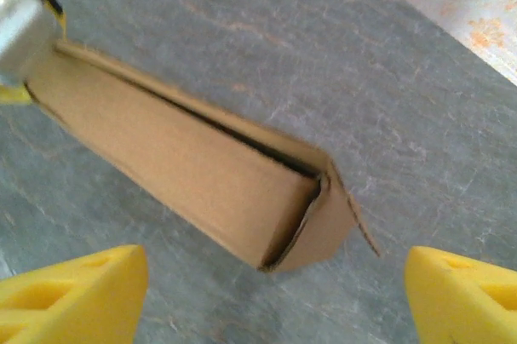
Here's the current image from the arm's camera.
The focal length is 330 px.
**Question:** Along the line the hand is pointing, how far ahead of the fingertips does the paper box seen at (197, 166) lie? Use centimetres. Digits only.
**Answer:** 8.6

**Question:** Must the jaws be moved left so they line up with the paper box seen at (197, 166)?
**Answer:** Yes

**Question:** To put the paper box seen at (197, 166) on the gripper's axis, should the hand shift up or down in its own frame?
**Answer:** down

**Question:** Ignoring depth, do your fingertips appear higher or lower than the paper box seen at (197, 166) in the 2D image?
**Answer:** Lower

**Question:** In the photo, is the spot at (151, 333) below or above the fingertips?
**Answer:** Below

